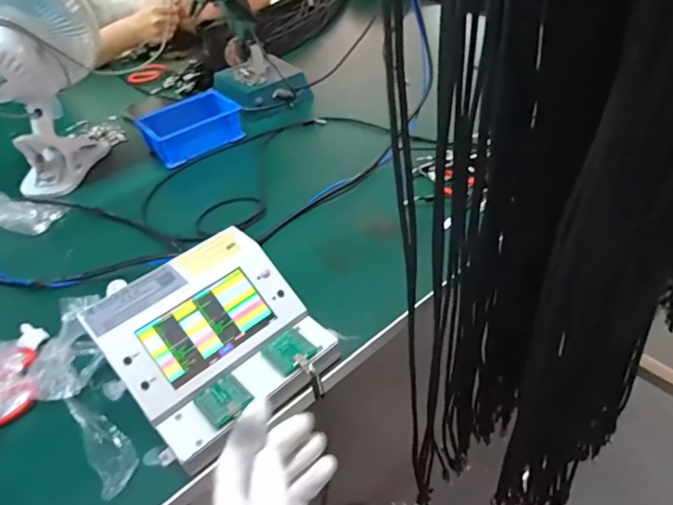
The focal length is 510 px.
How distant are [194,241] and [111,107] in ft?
2.571

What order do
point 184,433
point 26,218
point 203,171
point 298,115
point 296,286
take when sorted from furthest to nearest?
1. point 298,115
2. point 203,171
3. point 26,218
4. point 296,286
5. point 184,433

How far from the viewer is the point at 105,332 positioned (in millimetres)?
444

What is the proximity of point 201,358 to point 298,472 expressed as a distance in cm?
16.5

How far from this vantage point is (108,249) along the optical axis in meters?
0.649

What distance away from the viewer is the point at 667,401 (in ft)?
3.684

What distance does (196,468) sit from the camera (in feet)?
1.363

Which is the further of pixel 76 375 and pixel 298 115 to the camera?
pixel 298 115

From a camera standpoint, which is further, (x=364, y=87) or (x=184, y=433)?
(x=364, y=87)

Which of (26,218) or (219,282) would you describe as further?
(26,218)

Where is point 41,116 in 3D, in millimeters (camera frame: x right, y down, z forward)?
(-433, -200, 769)

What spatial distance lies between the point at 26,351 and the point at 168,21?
0.775 metres

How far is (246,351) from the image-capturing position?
18.75 inches

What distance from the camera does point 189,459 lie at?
1.339 ft

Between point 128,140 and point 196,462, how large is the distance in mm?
630

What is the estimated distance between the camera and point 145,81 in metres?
1.022

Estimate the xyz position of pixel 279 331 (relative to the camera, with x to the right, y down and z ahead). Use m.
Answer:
(-0.055, 0.077, 0.492)

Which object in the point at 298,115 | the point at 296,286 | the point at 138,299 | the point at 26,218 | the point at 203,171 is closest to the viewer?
the point at 138,299

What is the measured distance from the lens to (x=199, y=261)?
49.8 cm

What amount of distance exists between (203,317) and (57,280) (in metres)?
0.253

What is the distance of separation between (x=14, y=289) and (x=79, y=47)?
0.373 m

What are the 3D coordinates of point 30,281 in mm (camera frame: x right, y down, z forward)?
(-366, 35, 624)

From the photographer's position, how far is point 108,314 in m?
0.459
